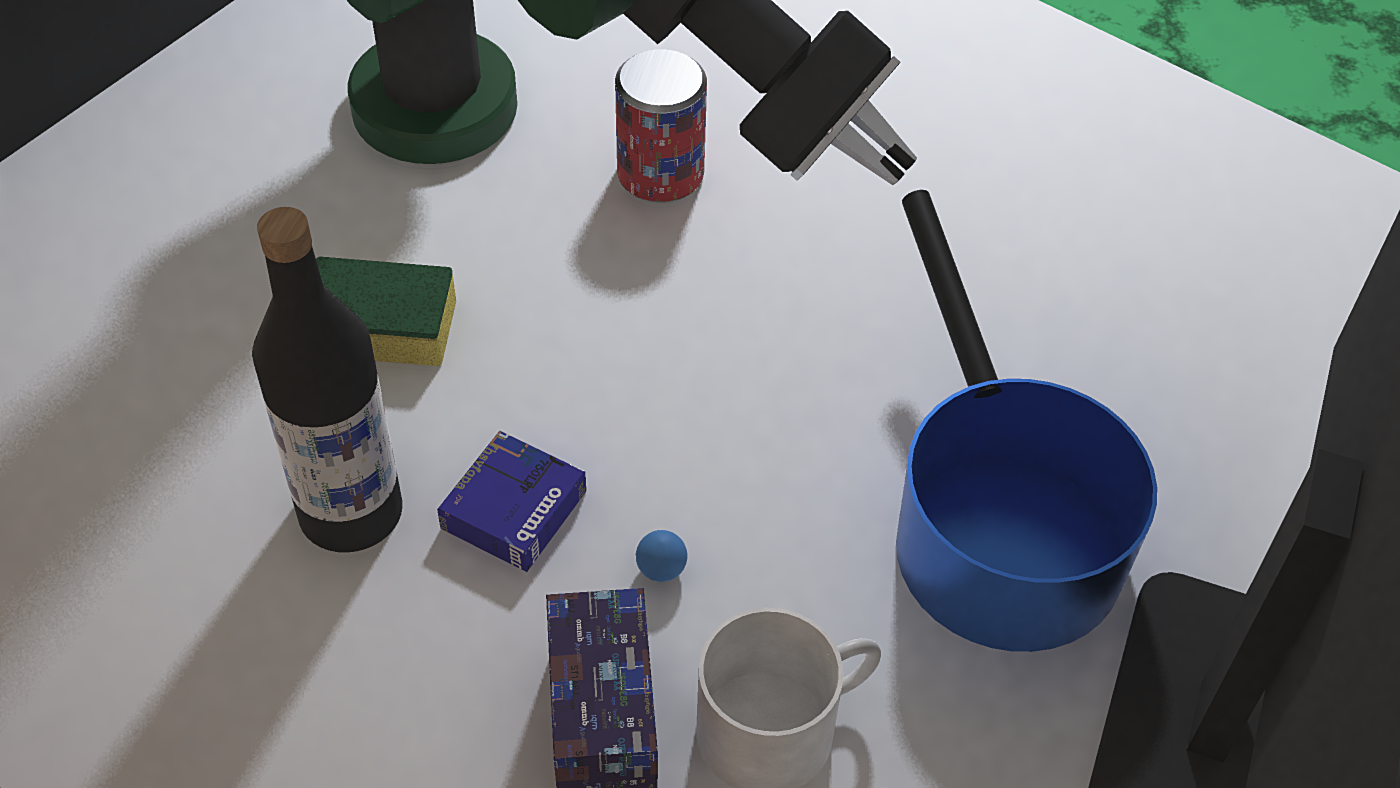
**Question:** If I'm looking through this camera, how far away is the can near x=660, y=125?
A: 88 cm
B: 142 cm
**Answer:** B

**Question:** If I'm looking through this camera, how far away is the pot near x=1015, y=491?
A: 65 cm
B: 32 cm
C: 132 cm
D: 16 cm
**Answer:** C

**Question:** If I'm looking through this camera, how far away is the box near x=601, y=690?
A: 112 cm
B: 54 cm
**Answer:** A

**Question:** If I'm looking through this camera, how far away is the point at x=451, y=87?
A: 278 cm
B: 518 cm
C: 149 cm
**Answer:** C

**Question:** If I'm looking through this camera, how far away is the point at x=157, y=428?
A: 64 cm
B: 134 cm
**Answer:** B

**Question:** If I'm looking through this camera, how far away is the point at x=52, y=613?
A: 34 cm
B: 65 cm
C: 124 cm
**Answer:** C

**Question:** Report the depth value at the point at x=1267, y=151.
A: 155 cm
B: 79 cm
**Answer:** A

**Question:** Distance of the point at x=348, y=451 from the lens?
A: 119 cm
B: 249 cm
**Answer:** A

